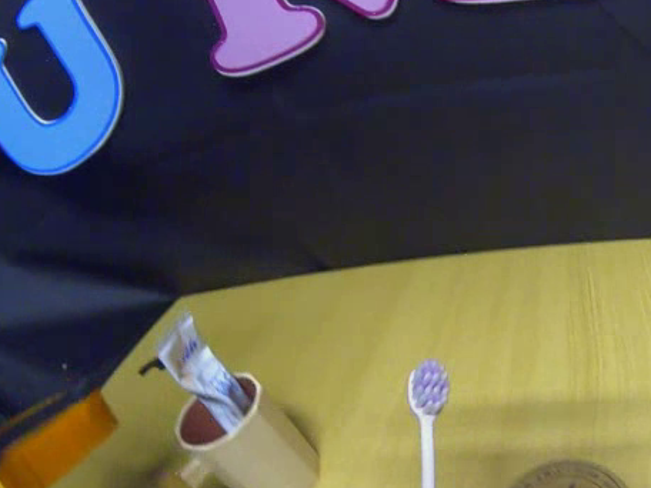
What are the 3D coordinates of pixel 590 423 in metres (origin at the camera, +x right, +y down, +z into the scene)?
(0.185, 0.135, 0.258)

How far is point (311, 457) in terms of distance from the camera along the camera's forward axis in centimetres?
32.0

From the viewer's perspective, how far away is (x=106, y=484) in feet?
1.348

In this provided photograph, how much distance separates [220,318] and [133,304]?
0.758ft

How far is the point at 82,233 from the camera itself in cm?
67.1

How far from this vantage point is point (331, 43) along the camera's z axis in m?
0.396

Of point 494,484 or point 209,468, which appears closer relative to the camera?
point 494,484

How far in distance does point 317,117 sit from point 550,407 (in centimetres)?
37.3

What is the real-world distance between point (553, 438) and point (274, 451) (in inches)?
7.86

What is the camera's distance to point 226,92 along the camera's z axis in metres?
0.459

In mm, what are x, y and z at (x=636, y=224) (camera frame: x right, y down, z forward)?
(330, -44, 421)

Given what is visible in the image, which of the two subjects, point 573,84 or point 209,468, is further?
point 573,84

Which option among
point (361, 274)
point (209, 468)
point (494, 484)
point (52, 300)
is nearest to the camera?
point (494, 484)

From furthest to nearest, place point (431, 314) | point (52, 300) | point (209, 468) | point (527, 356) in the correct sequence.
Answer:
point (52, 300), point (431, 314), point (527, 356), point (209, 468)

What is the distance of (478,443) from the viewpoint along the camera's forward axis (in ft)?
0.934

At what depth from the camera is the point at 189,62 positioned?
1.440 feet

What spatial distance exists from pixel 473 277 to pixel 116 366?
0.713 meters

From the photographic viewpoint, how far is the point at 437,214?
1.684 ft

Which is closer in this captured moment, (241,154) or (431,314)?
(431,314)

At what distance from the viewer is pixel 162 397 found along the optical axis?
532 mm

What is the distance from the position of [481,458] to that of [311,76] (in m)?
0.408

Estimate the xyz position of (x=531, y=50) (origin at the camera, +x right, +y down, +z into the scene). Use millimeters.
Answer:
(163, -206, 344)

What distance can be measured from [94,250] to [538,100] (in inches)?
26.16
